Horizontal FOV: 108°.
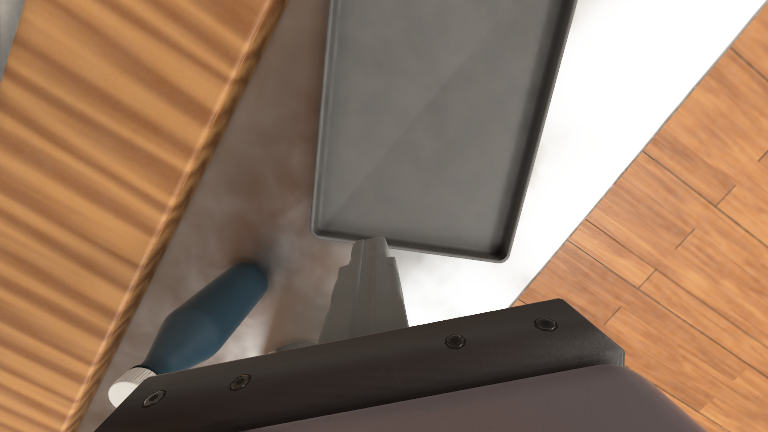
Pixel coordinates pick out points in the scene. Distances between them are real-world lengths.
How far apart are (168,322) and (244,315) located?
9.0 cm

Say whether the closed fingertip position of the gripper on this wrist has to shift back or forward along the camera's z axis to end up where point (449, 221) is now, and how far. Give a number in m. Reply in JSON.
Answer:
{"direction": "forward", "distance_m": 0.243}

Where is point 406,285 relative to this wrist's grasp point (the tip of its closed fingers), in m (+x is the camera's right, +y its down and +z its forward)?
(0.044, 0.088, 0.275)

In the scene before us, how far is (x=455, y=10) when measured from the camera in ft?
1.185

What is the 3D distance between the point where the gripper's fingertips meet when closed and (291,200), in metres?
0.280

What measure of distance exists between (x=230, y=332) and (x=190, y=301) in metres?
0.060

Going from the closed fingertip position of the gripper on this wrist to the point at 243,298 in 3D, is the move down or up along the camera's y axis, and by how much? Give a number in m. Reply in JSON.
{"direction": "down", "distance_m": 0.086}

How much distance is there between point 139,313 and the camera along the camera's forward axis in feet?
1.544

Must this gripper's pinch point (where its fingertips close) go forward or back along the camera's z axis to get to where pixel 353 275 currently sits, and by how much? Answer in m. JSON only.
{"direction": "back", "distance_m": 0.053}

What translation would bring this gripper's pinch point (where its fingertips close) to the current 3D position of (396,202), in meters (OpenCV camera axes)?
(0.026, -0.046, 0.236)

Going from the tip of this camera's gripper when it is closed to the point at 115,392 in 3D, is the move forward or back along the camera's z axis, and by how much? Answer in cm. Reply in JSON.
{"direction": "forward", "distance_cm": 5.8}

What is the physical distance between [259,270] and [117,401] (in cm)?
21.5

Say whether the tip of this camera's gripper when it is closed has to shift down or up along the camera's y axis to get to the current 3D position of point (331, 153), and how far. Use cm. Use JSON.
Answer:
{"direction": "up", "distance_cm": 11.6}

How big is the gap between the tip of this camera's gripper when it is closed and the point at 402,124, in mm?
263

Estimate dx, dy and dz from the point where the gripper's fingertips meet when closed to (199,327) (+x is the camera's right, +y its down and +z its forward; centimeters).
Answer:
(-19.4, 9.6, 12.2)

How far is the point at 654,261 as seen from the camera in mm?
1434

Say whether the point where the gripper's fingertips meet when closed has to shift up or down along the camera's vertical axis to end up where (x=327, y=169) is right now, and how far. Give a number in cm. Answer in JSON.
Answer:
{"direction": "up", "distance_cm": 9.4}

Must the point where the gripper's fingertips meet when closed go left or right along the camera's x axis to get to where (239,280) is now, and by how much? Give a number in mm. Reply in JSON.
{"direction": "left", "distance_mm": 196}

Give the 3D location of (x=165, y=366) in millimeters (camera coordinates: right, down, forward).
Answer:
(-210, 145, 269)

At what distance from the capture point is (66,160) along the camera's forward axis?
392 mm
